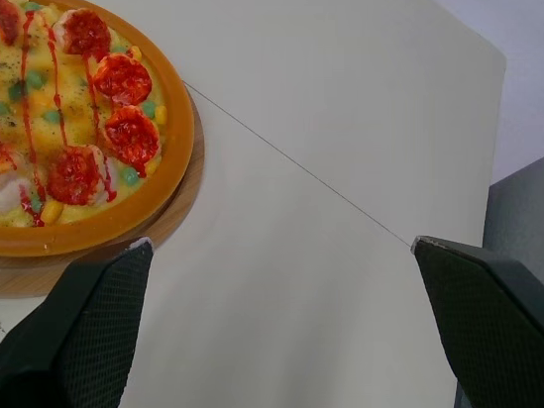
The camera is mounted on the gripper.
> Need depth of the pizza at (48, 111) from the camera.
19.7cm.
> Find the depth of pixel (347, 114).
36.6cm.
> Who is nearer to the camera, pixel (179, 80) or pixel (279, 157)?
Pixel (179, 80).
